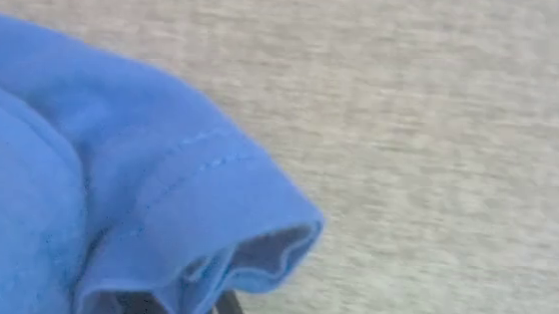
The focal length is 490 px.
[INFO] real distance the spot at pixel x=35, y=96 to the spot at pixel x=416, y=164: 7 centimeters
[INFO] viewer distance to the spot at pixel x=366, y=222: 10 centimeters
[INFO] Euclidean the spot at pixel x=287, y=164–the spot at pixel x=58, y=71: 5 centimeters
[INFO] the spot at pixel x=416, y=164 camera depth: 11 centimeters
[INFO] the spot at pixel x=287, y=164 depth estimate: 10 centimeters
